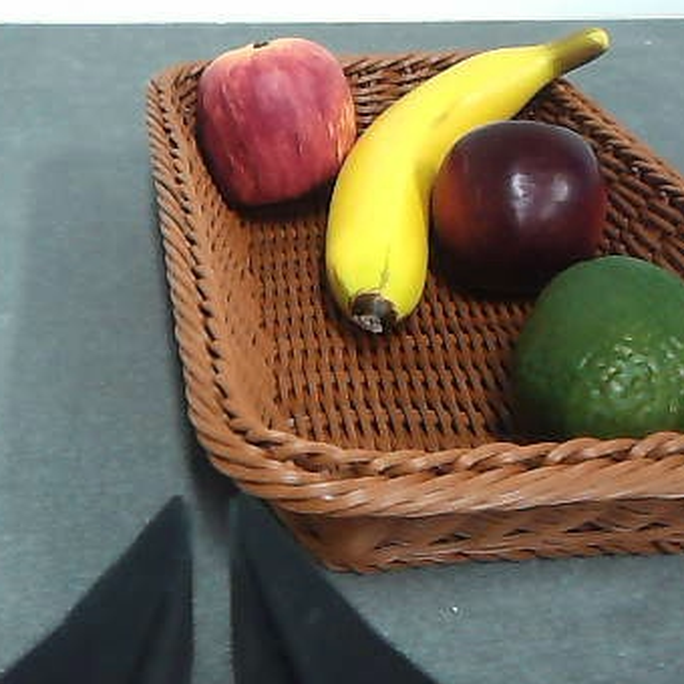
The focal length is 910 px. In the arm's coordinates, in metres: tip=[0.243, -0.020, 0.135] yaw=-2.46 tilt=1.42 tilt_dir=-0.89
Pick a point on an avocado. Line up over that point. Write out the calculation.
Avocado: at (614, 347)
Spot straight below the gripper: below the image
Offset right in the image ≈ 0.113 m
Offset up in the image ≈ 0.130 m
Image right, in the arm's axes = (cos(yaw), sin(yaw)) = (cos(-2.46), sin(-2.46)) = (-0.777, -0.630)
Image up, in the arm's axes = (-sin(yaw), cos(yaw)) = (0.630, -0.777)
Move = offset right · image right + offset up · image up = 0.113 · (-0.777, -0.630) + 0.130 · (0.630, -0.777) = (-0.006, -0.172) m
Goal = tip + move = (0.243, -0.020) + (-0.006, -0.172) = (0.237, -0.192) m
Length of the move = √((-0.006)² + (-0.172)²) = 0.172 m
Lined up before the move (within 0.02 m)? 0.172 ≥ 0.02, so no
